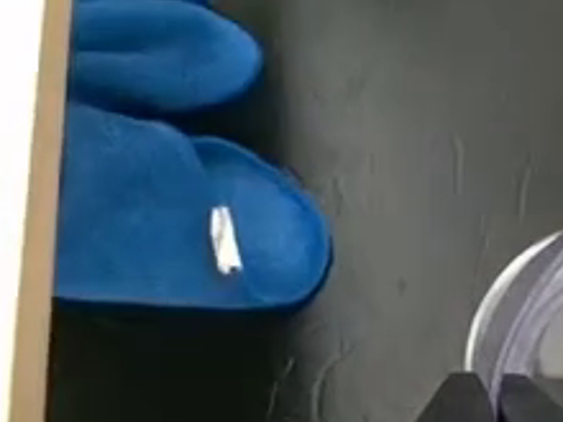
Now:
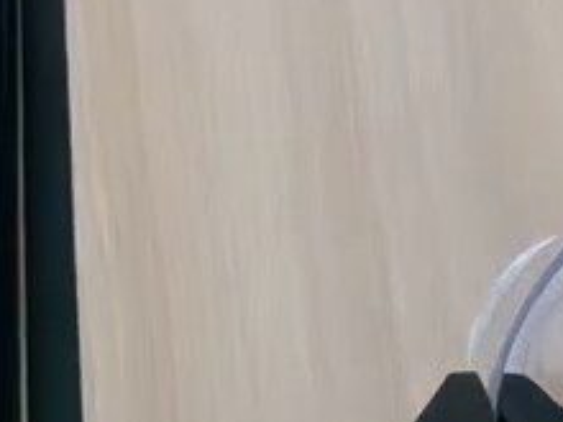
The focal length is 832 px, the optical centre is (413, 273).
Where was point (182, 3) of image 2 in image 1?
out of view
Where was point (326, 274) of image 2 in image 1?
out of view
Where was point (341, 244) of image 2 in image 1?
out of view
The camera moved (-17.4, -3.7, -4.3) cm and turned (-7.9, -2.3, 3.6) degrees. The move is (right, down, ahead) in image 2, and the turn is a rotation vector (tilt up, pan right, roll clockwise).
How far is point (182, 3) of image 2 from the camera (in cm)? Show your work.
In image 1: out of view, so can't triangulate
Estimated depth ≈ 26.0 cm
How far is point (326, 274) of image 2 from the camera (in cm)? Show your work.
In image 1: out of view, so can't triangulate
Estimated depth ≈ 22.7 cm
